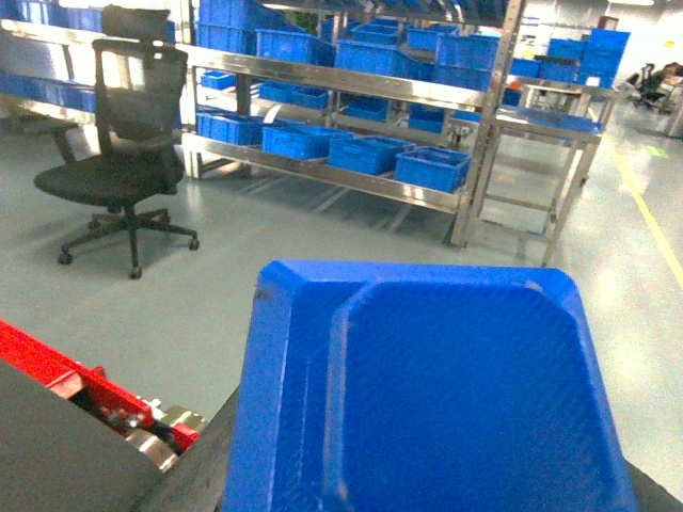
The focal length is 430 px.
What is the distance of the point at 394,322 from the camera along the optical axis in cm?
6.3

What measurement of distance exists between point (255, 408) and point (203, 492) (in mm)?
15

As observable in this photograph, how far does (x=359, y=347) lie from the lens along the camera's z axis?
0.202 ft

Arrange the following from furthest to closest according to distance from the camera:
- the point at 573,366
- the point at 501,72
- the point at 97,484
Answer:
the point at 501,72 > the point at 97,484 > the point at 573,366

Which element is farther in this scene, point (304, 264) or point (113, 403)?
point (113, 403)

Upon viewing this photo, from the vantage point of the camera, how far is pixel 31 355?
47.3 cm

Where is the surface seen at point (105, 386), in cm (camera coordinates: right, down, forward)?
(-26.1, 12.9, 45.7)

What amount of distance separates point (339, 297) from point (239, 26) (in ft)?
9.24

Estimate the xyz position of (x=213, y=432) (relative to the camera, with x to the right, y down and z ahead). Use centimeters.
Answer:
(-2.4, 2.9, 7.4)

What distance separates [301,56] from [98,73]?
3.300 ft

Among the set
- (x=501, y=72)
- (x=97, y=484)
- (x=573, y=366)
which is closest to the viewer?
(x=573, y=366)

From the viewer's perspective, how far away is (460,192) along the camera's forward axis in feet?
8.15

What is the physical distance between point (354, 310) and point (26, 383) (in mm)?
551

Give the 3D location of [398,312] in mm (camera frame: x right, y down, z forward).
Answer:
(7, 7, 63)

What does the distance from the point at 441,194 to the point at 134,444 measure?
7.096ft

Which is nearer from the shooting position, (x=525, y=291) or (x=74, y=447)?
(x=525, y=291)

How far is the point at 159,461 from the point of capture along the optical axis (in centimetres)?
40.7

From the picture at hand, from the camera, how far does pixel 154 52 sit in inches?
79.34

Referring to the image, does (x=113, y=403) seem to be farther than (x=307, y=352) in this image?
Yes

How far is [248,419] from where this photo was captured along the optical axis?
2.53 inches

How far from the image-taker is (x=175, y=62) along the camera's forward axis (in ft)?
6.56

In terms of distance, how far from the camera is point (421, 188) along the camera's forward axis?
7.910 feet
